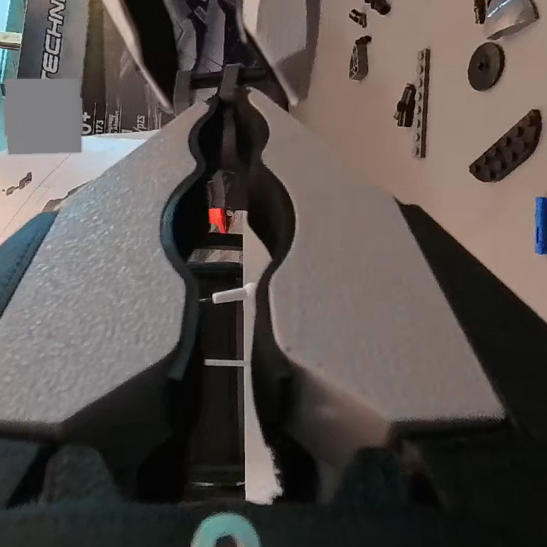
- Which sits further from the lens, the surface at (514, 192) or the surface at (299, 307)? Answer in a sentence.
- Between the surface at (514, 192) and the surface at (299, 307), the one that lies farther from the camera is the surface at (514, 192).
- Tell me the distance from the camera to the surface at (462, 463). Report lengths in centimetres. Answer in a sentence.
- The surface at (462, 463) has a depth from the camera of 6.7 cm.
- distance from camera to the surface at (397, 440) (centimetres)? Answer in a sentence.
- The surface at (397, 440) appears at a camera distance of 6.9 cm.
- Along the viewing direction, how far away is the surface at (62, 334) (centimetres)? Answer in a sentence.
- Relative to the camera, the surface at (62, 334) sits at a depth of 7.4 cm.
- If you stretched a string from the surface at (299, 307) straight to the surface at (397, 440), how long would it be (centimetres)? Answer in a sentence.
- Between the surface at (299, 307) and the surface at (397, 440), the distance is 2.0 cm.
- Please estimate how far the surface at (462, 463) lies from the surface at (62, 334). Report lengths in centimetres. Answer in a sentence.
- From the surface at (462, 463) to the surface at (62, 334) it is 4.9 cm.
